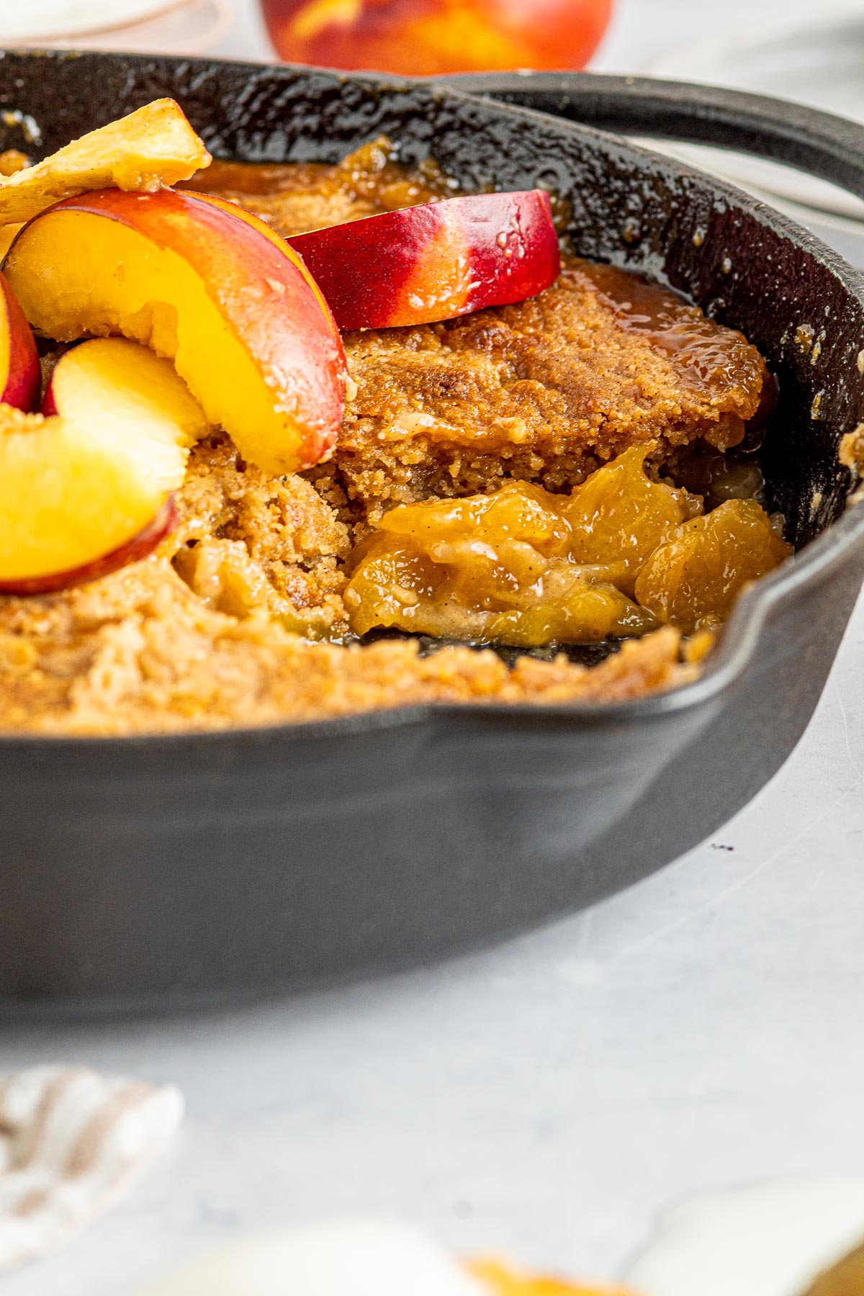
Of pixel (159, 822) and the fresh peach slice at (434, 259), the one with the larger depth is the fresh peach slice at (434, 259).
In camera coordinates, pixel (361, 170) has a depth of 654 mm.
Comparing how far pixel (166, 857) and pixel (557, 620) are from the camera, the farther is pixel (557, 620).
